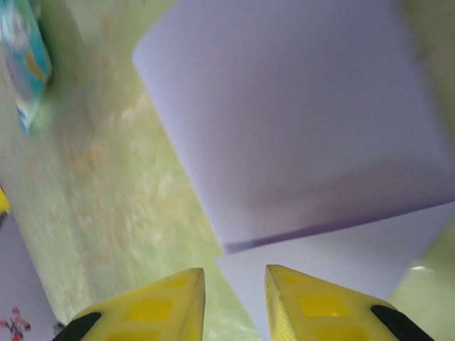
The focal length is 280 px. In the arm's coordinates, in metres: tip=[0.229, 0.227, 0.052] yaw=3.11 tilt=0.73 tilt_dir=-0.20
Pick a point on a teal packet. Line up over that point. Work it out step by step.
Teal packet: pixel (27, 67)
Going straight down, the gripper lands at: (296, 229)
Offset right in the picture ≈ -0.229 m
Offset up in the picture ≈ 0.078 m
Picture right, in the arm's axes = (cos(yaw), sin(yaw)) = (cos(3.11), sin(3.11)) = (-1.000, 0.032)
Picture up, in the arm's axes = (-sin(yaw), cos(yaw)) = (-0.032, -1.000)
Move = offset right × picture right + offset up × picture up = -0.229 × (-1.000, 0.032) + 0.078 × (-0.032, -1.000) = (0.227, -0.085) m
Target = tip + move = (0.229, 0.227) + (0.227, -0.085) = (0.456, 0.142) m
Length of the move = √(0.227² + (-0.085)²) = 0.242 m
Lined up before moving (within 0.02 m)? 0.242 ≥ 0.02, so no
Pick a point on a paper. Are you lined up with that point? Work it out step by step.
Paper: pixel (299, 115)
Going straight down, the gripper lands at: (296, 229)
Offset right in the picture ≈ -0.002 m
Offset up in the picture ≈ 0.050 m
Picture right, in the arm's axes = (cos(yaw), sin(yaw)) = (cos(3.11), sin(3.11)) = (-1.000, 0.032)
Picture up, in the arm's axes = (-sin(yaw), cos(yaw)) = (-0.032, -1.000)
Move = offset right × picture right + offset up × picture up = -0.002 × (-1.000, 0.032) + 0.050 × (-0.032, -1.000) = (0.000, -0.050) m
Target = tip + move = (0.229, 0.227) + (0.000, -0.050) = (0.229, 0.177) m
Length of the move = √(0.000² + (-0.050)²) = 0.050 m
Lined up (within 0.02 m)? 0.050 ≥ 0.02, so no
